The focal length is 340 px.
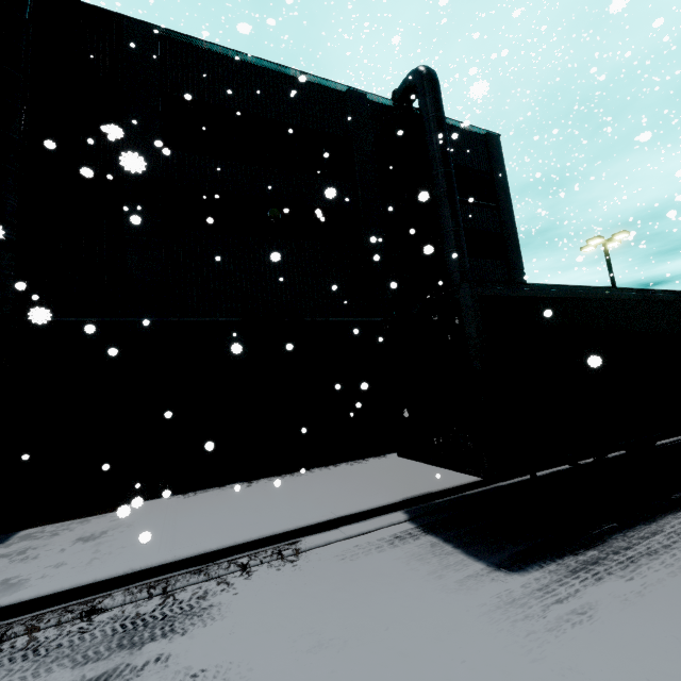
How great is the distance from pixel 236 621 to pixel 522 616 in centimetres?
324

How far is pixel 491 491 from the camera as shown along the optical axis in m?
7.62

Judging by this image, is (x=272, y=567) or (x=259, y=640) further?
(x=272, y=567)

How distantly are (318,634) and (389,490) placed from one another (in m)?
4.34

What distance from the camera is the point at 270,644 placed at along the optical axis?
3.62 meters

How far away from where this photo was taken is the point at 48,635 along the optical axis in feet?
13.6

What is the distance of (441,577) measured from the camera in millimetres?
4566

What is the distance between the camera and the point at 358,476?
9.35m

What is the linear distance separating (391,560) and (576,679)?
264 cm

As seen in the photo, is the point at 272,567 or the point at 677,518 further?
the point at 677,518

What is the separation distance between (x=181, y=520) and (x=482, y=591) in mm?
5852

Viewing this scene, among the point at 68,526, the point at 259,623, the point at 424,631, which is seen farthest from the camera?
the point at 68,526

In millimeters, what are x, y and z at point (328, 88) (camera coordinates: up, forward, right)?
(10457, 14148, -508)

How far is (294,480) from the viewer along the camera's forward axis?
956 centimetres

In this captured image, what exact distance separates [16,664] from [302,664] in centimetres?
320

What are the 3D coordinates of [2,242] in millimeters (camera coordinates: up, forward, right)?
(2149, 7434, -7376)

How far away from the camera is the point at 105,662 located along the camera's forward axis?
3.58m

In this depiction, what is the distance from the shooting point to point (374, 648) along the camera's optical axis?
3.41m

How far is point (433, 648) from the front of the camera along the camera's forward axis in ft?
11.0

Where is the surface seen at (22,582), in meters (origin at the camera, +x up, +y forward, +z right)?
(-3.57, 5.02, -4.68)

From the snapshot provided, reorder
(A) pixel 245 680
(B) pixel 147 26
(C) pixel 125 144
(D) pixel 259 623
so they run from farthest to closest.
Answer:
(B) pixel 147 26
(C) pixel 125 144
(D) pixel 259 623
(A) pixel 245 680

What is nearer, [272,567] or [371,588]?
[371,588]

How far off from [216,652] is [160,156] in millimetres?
12301
